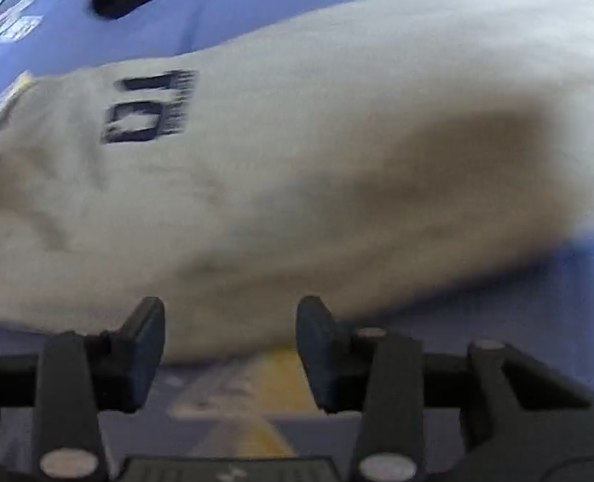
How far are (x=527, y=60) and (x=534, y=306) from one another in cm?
11.4

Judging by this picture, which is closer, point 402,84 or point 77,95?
point 402,84

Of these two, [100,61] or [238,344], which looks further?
[100,61]

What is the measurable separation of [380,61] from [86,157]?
17.9 centimetres

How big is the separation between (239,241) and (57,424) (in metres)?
0.158

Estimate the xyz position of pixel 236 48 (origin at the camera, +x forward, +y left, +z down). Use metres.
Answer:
(0.315, 0.036, -0.118)

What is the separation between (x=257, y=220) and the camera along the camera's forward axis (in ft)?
0.737

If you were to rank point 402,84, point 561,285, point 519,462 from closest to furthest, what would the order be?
1. point 519,462
2. point 561,285
3. point 402,84

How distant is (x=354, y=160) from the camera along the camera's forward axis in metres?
0.227

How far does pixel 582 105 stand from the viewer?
0.191 m

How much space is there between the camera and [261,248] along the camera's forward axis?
21.6 cm

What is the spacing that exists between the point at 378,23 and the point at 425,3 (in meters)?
0.029

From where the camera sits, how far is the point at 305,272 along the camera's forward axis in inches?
8.07

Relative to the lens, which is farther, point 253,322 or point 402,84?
point 402,84

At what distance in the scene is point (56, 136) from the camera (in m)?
0.319

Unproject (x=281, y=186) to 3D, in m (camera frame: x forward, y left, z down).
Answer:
(0.232, 0.007, -0.024)

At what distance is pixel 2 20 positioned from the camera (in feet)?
2.568

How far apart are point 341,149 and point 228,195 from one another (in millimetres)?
54

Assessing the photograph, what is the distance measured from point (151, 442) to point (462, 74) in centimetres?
20.4

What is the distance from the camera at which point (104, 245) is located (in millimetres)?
246

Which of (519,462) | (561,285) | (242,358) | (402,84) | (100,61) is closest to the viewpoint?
(519,462)

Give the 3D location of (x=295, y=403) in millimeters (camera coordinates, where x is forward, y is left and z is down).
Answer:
(180, 0, 56)

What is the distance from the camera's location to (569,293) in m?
0.165
